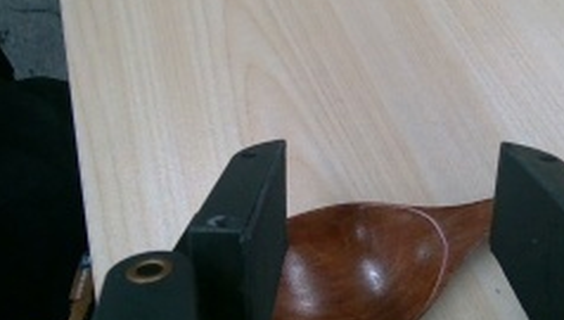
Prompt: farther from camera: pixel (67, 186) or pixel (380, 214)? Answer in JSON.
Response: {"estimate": "pixel (67, 186)"}

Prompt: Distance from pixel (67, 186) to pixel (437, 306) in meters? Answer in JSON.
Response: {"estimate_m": 0.210}

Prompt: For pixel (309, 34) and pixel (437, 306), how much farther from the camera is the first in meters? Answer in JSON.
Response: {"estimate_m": 0.057}

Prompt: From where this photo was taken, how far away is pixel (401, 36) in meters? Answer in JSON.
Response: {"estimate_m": 0.186}

